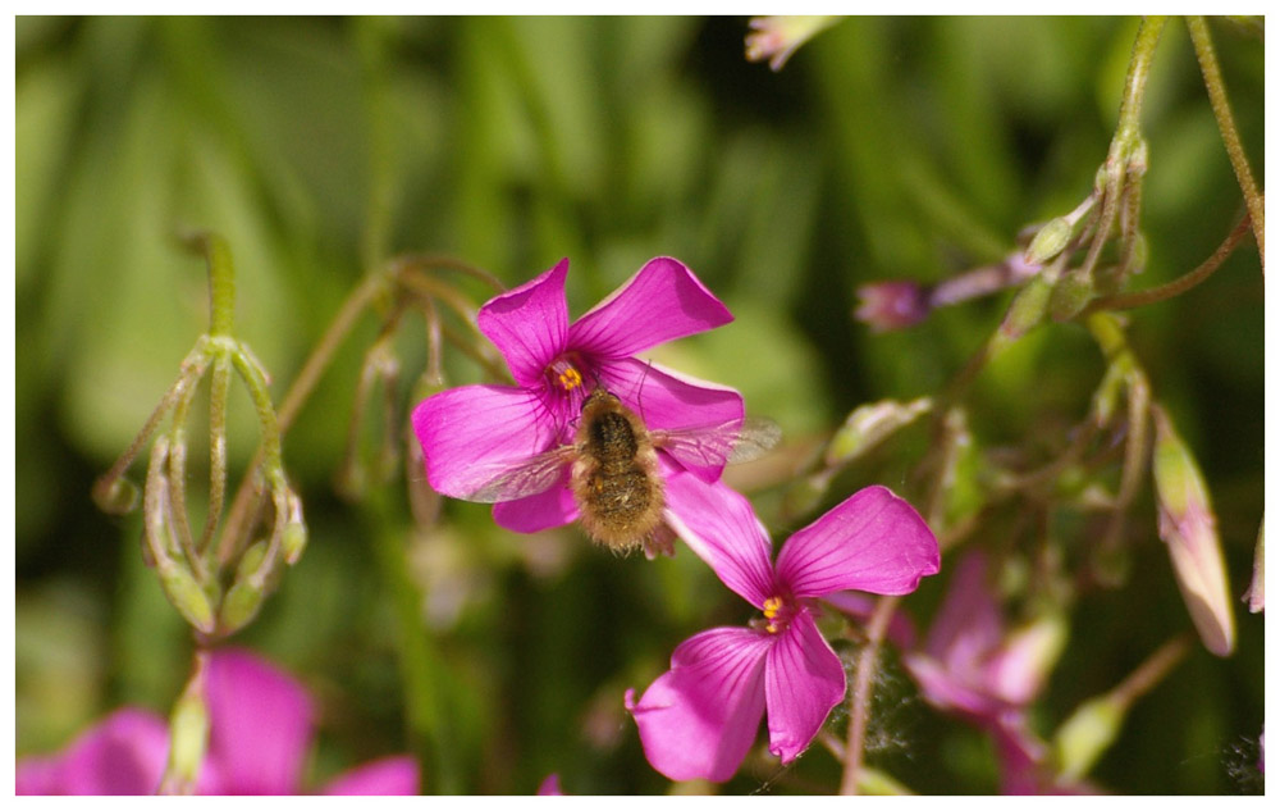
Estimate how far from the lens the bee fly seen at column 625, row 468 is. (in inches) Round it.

5 in

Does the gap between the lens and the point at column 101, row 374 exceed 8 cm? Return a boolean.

True

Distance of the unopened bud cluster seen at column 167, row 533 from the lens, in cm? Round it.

12 cm

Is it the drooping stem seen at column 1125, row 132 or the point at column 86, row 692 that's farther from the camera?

The point at column 86, row 692

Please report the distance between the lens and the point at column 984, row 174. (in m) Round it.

0.17 m

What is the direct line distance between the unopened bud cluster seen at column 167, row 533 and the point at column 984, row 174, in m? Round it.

0.08 m

